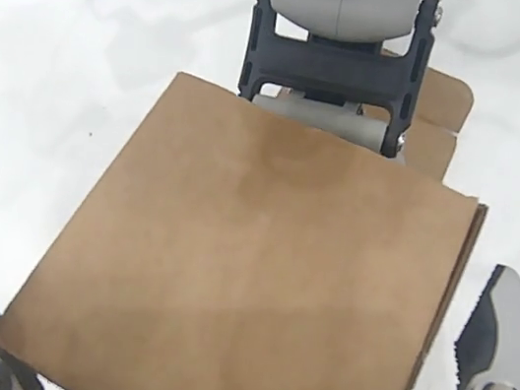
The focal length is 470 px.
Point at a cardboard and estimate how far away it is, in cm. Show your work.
Pixel: (251, 283)
Edge pixels: (92, 189), (413, 383)
Size in the image = √((413 − 92)² + (383 − 189)²) = 375 px
True size ≈ 8.2 cm
Depth = focal length × true size ÷ size in the image = 470 × 8.2 ÷ 375 = 10.3 cm
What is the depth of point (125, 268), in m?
0.10
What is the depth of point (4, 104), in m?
0.22
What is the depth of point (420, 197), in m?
0.11
